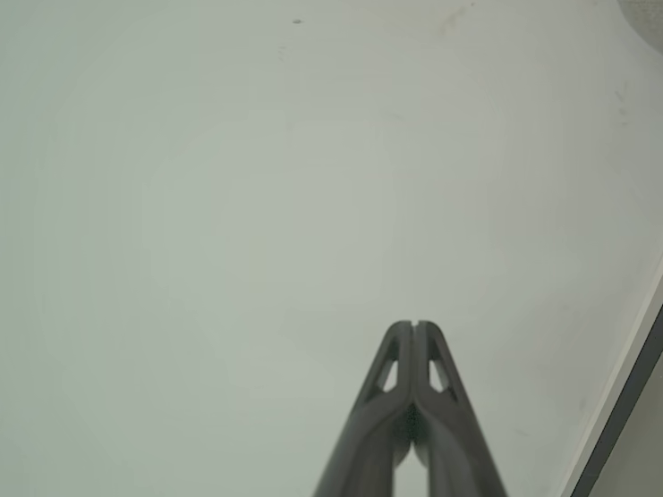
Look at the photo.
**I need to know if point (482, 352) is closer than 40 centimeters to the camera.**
No.

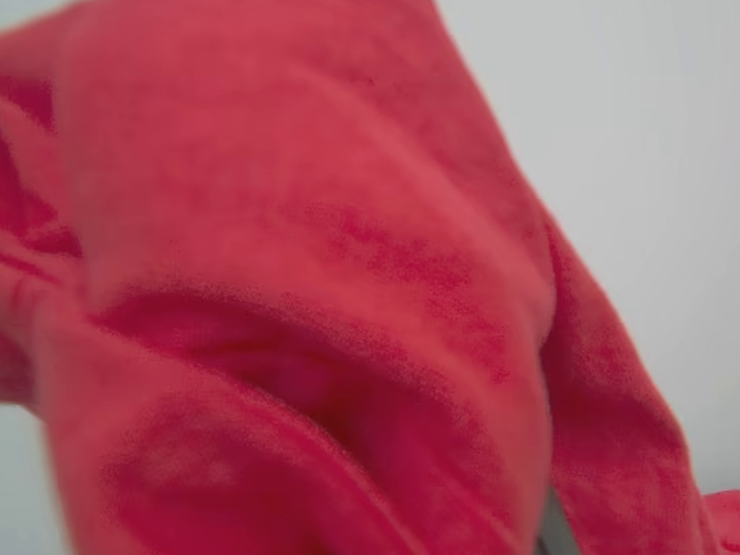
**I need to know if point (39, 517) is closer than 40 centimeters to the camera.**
No.

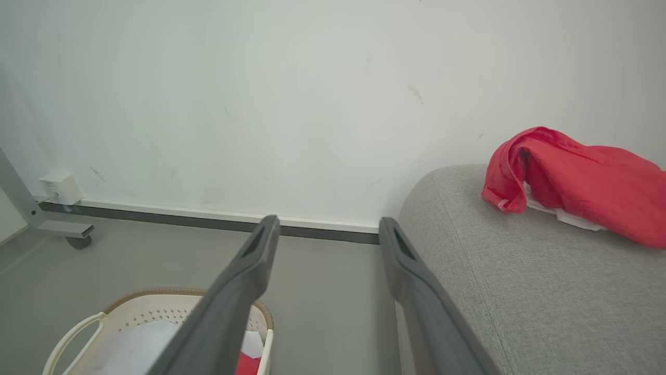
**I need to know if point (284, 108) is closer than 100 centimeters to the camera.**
Yes.

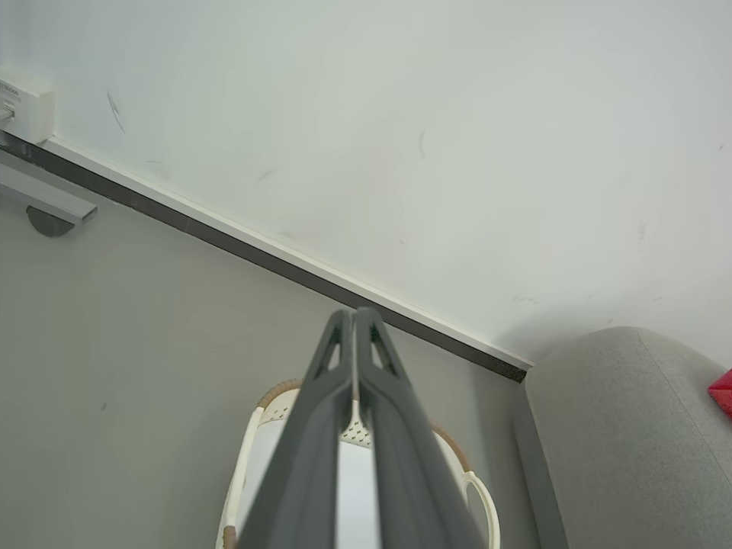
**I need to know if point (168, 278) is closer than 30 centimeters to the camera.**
No.

